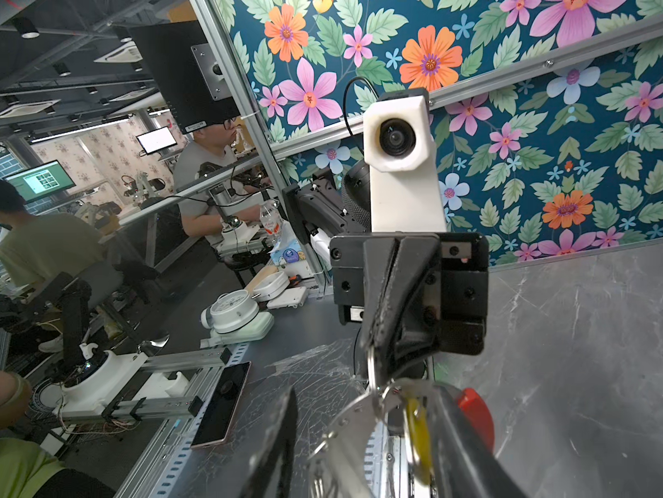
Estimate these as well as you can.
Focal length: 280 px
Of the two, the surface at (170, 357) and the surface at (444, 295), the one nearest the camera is the surface at (444, 295).
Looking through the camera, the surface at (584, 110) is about 497 millimetres away.
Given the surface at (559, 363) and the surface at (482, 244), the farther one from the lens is the surface at (559, 363).
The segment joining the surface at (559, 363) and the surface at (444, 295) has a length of 415 millimetres.
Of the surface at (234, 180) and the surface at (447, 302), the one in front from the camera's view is the surface at (447, 302).
